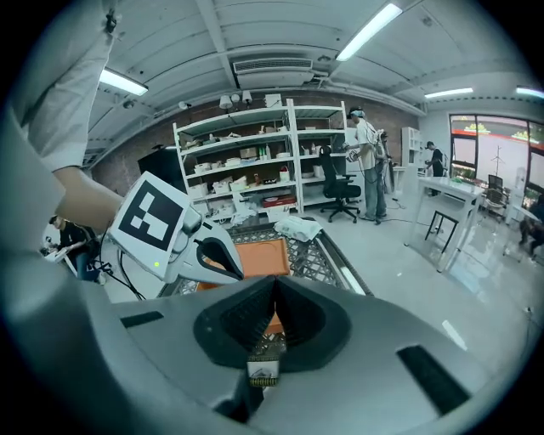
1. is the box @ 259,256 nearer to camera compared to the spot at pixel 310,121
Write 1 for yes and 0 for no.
1
